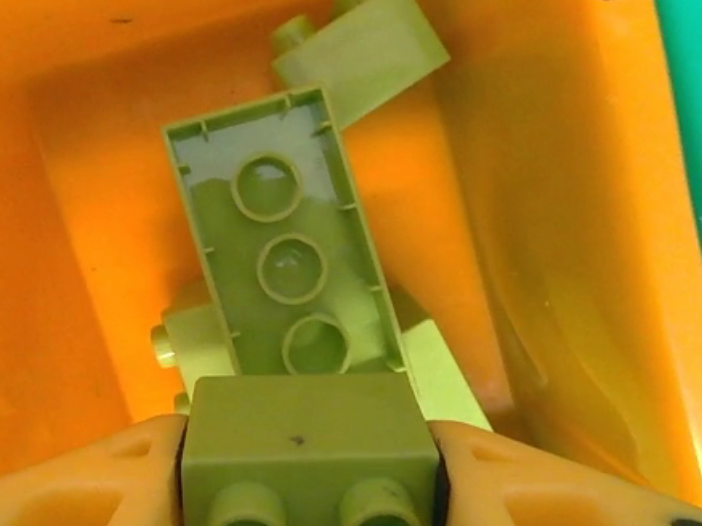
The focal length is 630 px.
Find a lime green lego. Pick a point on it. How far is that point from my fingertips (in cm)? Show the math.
Where the fingertips would meet: pixel (312, 452), depth ≈ 9.4 cm
Lime green lego: pixel (308, 472), depth ≈ 7.4 cm
Ahead = object depth - fingertip depth = 7.4 - 9.4 = -2.0 cm
Right of the fingertips ≈ -0.1 cm
Down from the fingertips ≈ -0.5 cm
Total distance = sqrt(ahead^2 + right^2 + down^2) = sqrt((-2.0)^2 + (-0.1)^2 + (-0.5)^2) = 2.1 cm
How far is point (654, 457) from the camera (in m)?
0.101
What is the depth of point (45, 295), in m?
0.135
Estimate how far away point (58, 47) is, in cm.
13.4
